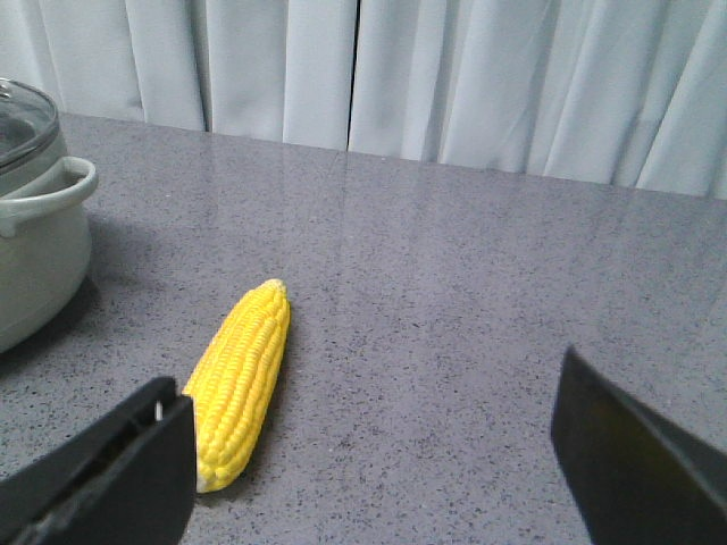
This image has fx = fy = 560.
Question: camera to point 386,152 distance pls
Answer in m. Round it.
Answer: 0.76 meters

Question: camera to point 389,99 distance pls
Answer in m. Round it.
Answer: 0.72 meters

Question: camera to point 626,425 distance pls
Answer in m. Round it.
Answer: 0.09 meters

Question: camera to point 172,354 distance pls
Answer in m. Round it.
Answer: 0.41 meters

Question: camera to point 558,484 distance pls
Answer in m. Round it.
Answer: 0.34 meters

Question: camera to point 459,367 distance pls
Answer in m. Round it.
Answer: 0.42 meters

